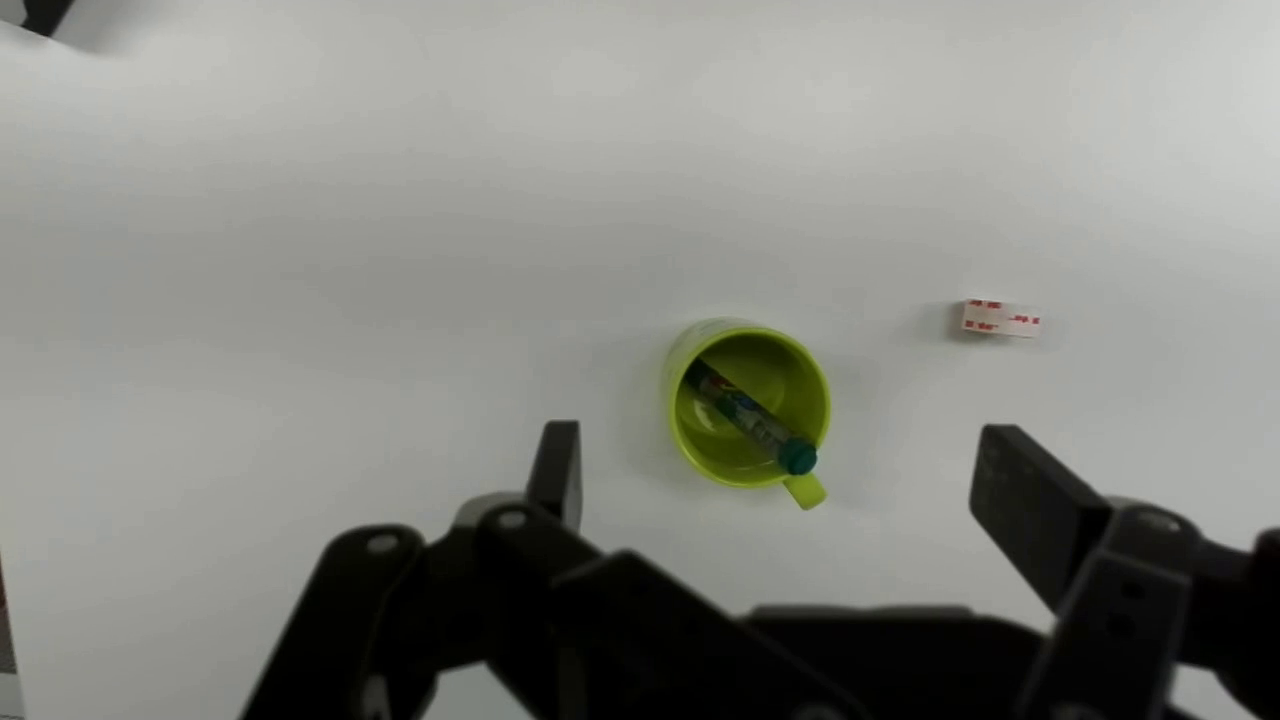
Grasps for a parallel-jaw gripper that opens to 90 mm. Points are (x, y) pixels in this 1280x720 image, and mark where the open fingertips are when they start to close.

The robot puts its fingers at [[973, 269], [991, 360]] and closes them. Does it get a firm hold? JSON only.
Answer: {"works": true}

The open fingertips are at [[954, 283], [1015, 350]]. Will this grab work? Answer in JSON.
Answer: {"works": true}

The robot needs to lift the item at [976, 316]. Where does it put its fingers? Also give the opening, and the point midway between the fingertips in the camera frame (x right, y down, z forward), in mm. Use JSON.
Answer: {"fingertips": [[980, 346], [993, 285]], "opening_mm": 39, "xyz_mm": [215, -30, 461]}

